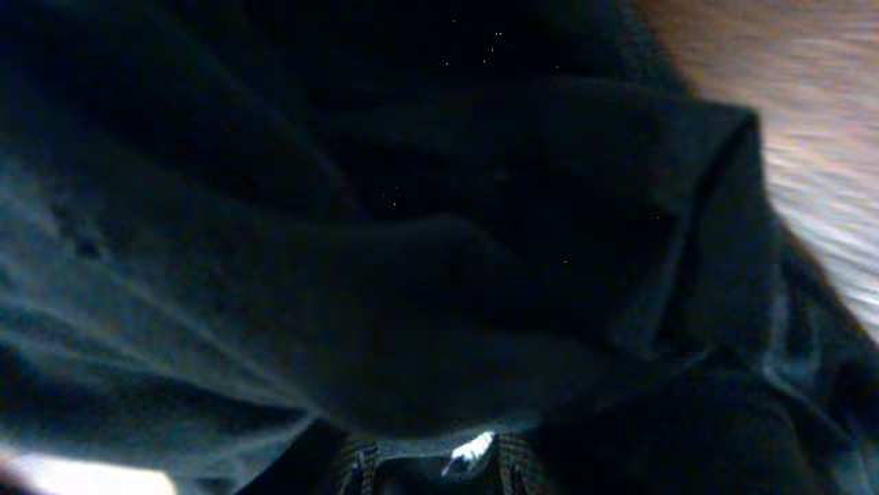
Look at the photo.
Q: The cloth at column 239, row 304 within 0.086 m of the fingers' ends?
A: Yes
